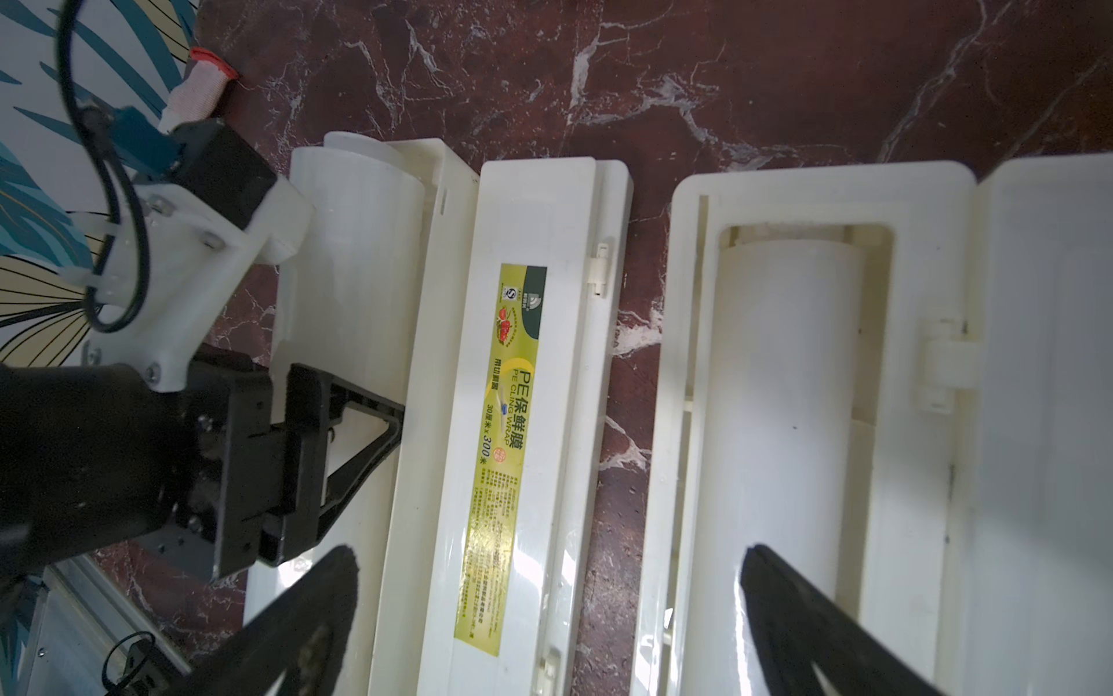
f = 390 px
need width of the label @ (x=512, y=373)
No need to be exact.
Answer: 3 cm
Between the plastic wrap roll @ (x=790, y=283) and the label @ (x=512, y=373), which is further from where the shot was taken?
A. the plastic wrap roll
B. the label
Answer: B
